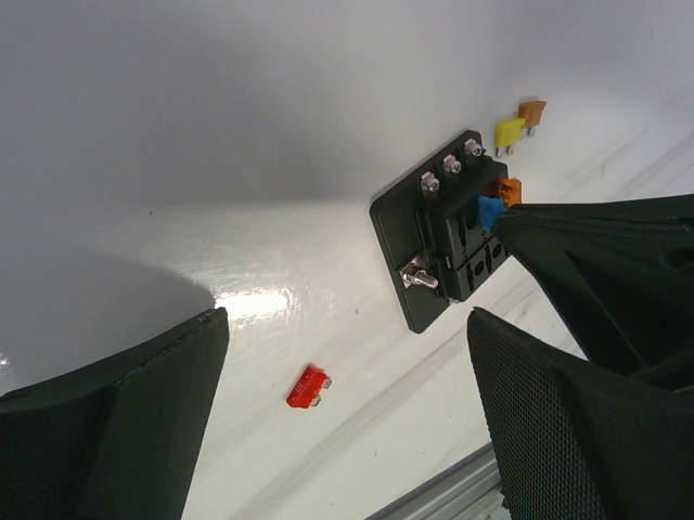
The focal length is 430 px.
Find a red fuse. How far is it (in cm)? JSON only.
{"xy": [305, 395], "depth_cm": 19.3}
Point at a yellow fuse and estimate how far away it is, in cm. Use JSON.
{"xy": [510, 129], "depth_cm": 21.5}
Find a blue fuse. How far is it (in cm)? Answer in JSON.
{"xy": [490, 206], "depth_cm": 19.2}
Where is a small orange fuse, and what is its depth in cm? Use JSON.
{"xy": [510, 186], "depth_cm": 19.8}
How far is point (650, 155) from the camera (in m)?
0.359
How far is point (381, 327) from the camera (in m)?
0.215
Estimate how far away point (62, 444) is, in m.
0.067
